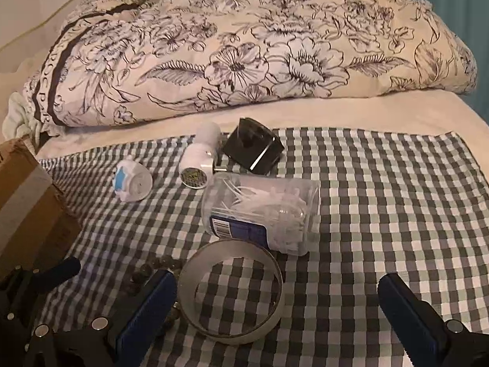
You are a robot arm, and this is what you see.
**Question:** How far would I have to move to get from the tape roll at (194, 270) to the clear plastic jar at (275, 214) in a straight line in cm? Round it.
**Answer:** roughly 8 centimeters

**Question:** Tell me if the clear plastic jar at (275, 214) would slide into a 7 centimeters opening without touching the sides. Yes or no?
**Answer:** yes

